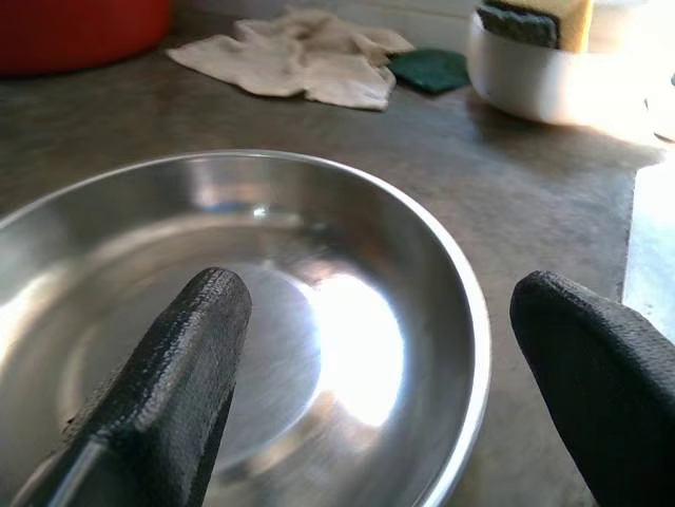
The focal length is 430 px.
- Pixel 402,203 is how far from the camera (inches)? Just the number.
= 7.0
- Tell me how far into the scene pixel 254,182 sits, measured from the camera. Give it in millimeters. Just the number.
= 204
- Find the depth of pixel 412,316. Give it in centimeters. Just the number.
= 16.7
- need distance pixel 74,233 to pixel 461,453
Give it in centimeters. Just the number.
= 17.0
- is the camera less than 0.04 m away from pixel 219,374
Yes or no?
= No
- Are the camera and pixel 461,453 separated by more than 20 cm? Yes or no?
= No
